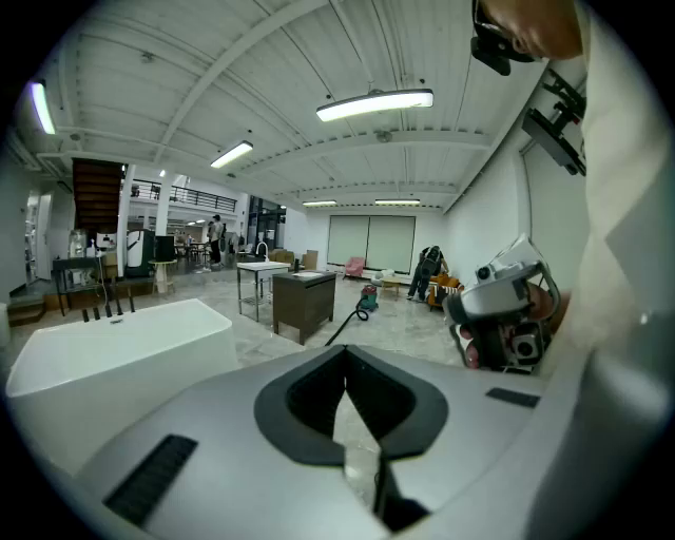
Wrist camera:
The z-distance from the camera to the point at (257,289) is 6.6 ft.
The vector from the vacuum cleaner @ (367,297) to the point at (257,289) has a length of 6.3 ft.
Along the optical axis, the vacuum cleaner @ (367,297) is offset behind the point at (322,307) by 3.1 ft.
